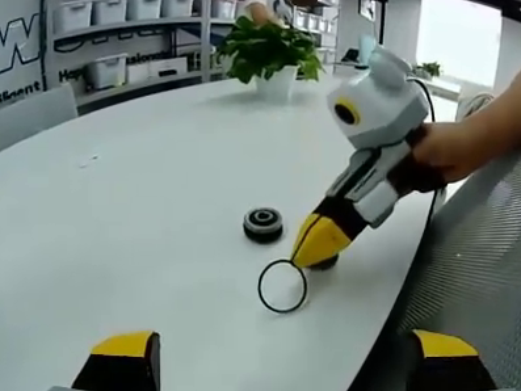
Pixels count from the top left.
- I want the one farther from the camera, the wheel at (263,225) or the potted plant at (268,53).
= potted plant
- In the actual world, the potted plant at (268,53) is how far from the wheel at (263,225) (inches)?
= 28.9
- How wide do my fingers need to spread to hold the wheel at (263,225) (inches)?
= 1.6
